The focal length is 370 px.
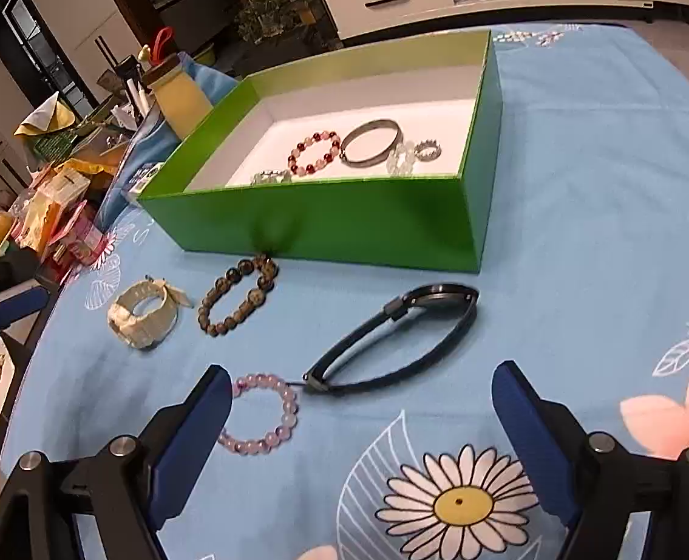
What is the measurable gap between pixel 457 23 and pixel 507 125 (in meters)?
1.700

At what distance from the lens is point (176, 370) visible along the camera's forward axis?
0.256 m

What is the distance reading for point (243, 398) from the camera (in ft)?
0.724

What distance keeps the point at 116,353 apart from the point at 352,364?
0.237 metres

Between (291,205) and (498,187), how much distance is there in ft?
0.473

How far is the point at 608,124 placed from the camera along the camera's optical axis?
23.7cm

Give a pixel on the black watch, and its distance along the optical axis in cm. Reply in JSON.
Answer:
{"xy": [395, 337], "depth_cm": 20.8}

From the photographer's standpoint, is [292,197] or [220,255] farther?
[220,255]

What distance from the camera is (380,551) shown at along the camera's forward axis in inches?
5.61

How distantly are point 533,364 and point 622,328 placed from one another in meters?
0.055

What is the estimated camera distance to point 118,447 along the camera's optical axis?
7.0cm

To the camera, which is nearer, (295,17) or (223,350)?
(223,350)

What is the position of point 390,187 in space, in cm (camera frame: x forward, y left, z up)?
(17.6, -2.2, 4.5)

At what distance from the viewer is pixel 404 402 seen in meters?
0.184

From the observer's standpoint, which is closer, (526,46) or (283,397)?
(283,397)

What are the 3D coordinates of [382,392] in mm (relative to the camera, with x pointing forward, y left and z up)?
(192, -20, -60)

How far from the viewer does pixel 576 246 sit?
19.3cm

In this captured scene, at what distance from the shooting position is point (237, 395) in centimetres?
22.3
